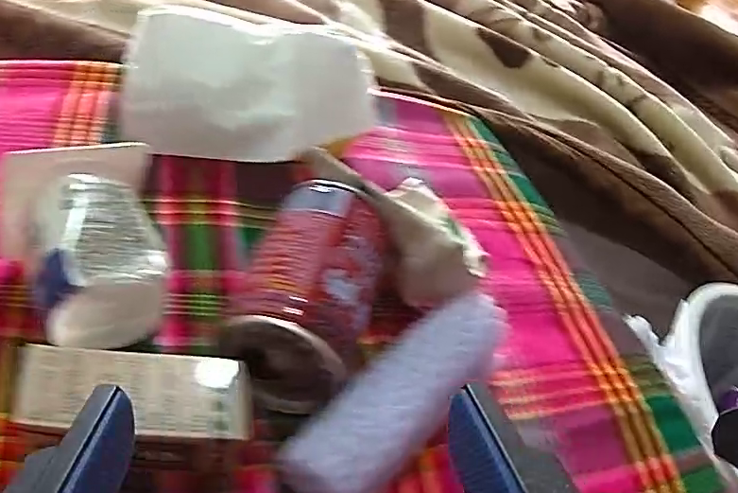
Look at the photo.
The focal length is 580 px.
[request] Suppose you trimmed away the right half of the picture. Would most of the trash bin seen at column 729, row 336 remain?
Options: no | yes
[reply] no
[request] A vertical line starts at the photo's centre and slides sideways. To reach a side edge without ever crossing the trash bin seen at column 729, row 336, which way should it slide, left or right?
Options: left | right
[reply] left
